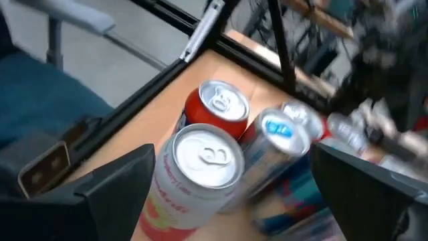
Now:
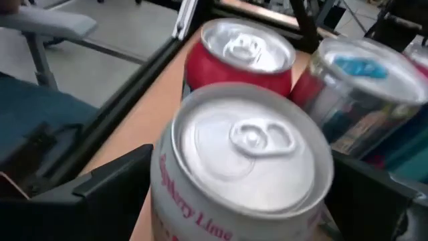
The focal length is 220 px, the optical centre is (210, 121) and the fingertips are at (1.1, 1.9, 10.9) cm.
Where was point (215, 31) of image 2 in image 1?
[207, 86]
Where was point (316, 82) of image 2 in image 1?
[255, 131]
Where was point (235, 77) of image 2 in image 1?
[212, 119]
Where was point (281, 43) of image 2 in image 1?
[246, 101]
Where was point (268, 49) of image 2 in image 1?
[237, 103]
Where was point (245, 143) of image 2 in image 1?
[205, 156]
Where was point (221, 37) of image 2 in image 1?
[210, 91]
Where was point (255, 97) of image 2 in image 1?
[217, 136]
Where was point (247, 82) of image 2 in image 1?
[217, 126]
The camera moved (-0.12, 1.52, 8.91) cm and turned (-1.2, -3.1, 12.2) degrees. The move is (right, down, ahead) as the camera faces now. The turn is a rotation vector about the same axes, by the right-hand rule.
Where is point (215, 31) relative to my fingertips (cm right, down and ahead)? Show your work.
In image 1: (207, 86)
Lens distortion: small
Without the rotation = (207, 86) rotated by (1.2, 3.1, -12.2) degrees = (211, 81)
Parallax in y = 81 - 31 = 50 px
Pixels from centre = 81 - 121 = -40 px
Depth = (focal length * move down - pixels from centre * move ahead) / parallax = (220 * 1.52 - (-40) * 8.91) / 50 = (334.4 - (-356.4)) / 50 = 690.8 / 50 = 13.8 cm
Right of the camera = (x - centre x) * depth / focal length = (215 - 210) * 13.8 / 220 = 0.3 cm
Down from the camera = (y - centre y) * depth / focal length = (31 - 121) * 13.8 / 220 = -5.6 cm
From the fingertips = (right, down, depth) - fingertips = (0.3, -5.6, 13.8) - (1.1, 1.9, 10.9) = (-0.8, -7.5, 2.9) cm
Between the fingers? no
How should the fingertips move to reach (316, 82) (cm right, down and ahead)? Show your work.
In image 1: (255, 131)
Lens distortion: small
Without the rotation = (255, 131) rotated by (1.2, 3.1, -12.2) degrees = (268, 115)
Parallax in x = 268 - 316 = -48 px
Pixels from centre = 268 - 210 = 58 px
Depth = (focal length * move right - pixels from centre * move ahead) / parallax = (220 * (-0.12) - 58 * 8.91) / (-48) = (-26.4 - 516.78) / (-48) = -543.18 / (-48) = 11.3 cm
Right of the camera = (x - centre x) * depth / focal length = (316 - 210) * 11.3 / 220 = 5.4 cm
Down from the camera = (y - centre y) * depth / focal length = (82 - 121) * 11.3 / 220 = -2.0 cm
From the fingertips = (right, down, depth) - fingertips = (5.4, -2.0, 11.3) - (1.1, 1.9, 10.9) = (4.3, -3.9, 0.4) cm
Between the fingers? no
